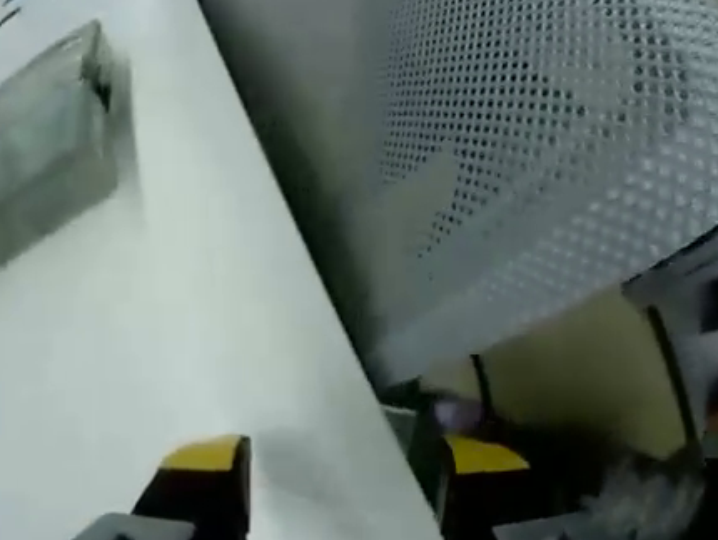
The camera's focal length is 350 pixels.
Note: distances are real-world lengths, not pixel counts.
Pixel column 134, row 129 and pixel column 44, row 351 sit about 5.4 inches from each other.
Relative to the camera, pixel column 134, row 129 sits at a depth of 6.8 inches.
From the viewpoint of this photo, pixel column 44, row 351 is 4.8 inches away.
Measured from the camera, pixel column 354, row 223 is 5.8 inches away.
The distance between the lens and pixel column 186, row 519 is 2.2 inches.
